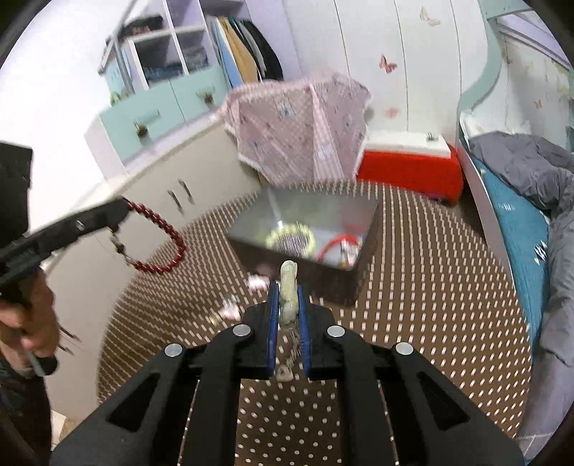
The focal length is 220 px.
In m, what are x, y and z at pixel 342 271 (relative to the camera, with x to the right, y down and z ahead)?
(0.045, 0.029, 0.170)

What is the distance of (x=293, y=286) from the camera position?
0.129m

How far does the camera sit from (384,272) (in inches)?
8.91

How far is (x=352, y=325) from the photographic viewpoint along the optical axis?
0.638 ft

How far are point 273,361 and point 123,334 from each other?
298 millimetres

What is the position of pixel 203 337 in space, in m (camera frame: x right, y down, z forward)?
(-0.092, 0.115, 0.216)

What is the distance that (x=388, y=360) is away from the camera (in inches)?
2.57

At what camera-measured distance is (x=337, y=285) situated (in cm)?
18.8

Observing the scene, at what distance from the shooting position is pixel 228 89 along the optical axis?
102.4 cm

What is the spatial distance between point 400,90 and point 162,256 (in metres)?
1.593

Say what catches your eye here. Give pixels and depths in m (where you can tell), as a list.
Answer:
- pale jade-like bracelet (288,287)
- red bangle (335,245)
- bed (520,200)
- yellow-green bead bracelet (291,240)
- metal box (370,233): 0.192 m
- red bracelet (169,247)

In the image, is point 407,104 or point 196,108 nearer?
point 196,108

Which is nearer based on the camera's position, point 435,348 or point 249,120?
point 435,348

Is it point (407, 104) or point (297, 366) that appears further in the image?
point (407, 104)

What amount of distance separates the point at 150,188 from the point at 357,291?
0.804 meters

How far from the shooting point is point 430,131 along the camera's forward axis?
1191mm

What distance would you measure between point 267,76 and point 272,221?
131.9 centimetres

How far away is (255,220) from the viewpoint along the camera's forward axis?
0.272 metres
